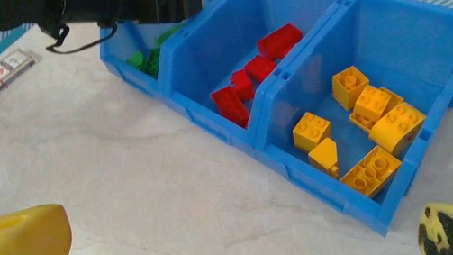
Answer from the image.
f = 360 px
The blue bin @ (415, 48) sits 42.8 cm from the gripper's fingertips.
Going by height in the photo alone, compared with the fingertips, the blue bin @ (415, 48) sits higher.
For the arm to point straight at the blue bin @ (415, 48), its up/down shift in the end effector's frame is 7.8 cm down.
